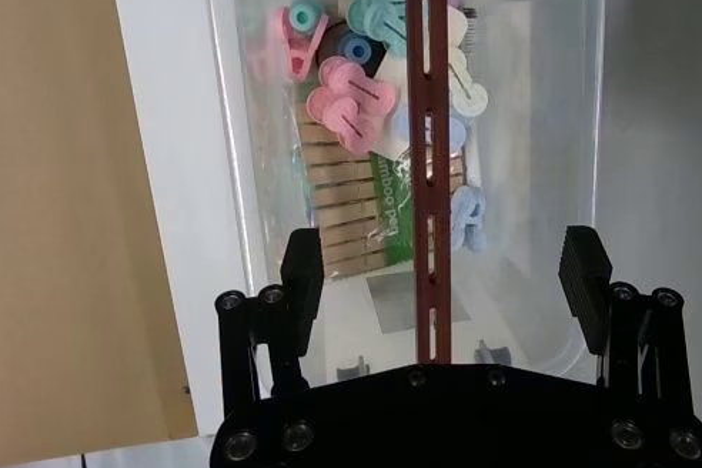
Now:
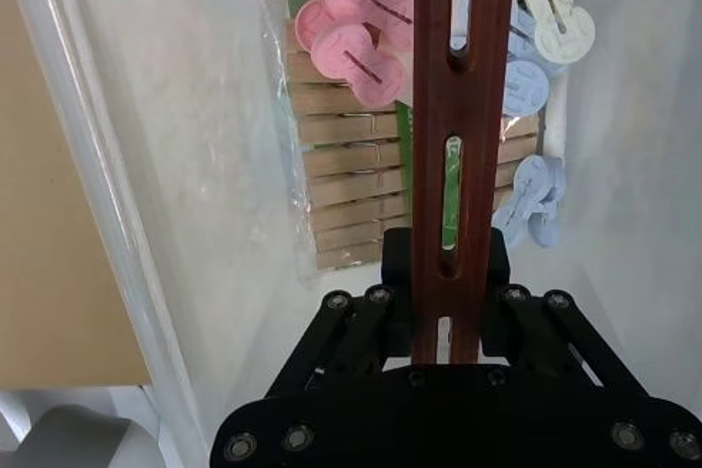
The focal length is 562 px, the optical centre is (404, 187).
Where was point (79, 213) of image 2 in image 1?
[87, 275]
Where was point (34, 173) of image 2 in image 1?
[55, 241]
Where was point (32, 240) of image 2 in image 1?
[40, 304]
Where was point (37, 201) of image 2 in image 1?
[52, 267]
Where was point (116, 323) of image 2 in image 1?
[104, 382]
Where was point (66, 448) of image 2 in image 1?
out of view
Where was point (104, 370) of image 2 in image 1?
[85, 435]
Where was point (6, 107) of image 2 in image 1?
[42, 187]
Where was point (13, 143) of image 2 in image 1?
[41, 216]
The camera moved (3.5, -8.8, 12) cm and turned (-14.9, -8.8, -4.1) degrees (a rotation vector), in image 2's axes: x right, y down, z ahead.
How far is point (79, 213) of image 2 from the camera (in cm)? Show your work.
Match in image 1: (87, 275)
Lens distortion: small
Without the rotation = (87, 275) rotated by (14.9, 8.8, 4.1) degrees = (193, 108)
Shift in x = 193 - 79 = 114 px
Pixels from centre = 193 - 404 = -211 px
Depth = (focal length · move right - pixels from centre · move ahead) / shift = (562 · 3.5 - (-211) · 12) / 114 = (1967 - (-2532)) / 114 = 4499 / 114 = 39.5 cm
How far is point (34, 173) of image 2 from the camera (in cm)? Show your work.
Match in image 1: (55, 241)
Lens distortion: small
Without the rotation = (55, 241) rotated by (14.9, 8.8, 4.1) degrees = (164, 74)
Shift in x = 164 - 34 = 130 px
Pixels from centre = 164 - 404 = -240 px
Depth = (focal length · move right - pixels from centre · move ahead) / shift = (562 · 3.5 - (-240) · 12) / 130 = (1967 - (-2880)) / 130 = 4847 / 130 = 37.3 cm
